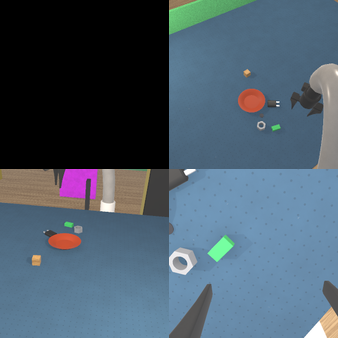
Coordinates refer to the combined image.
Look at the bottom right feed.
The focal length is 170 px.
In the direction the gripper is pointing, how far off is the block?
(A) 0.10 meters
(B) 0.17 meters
B
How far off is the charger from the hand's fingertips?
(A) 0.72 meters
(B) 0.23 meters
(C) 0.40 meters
B
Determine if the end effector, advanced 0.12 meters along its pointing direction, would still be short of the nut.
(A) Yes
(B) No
A
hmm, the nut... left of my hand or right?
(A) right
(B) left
B
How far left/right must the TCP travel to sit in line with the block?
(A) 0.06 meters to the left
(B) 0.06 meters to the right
A
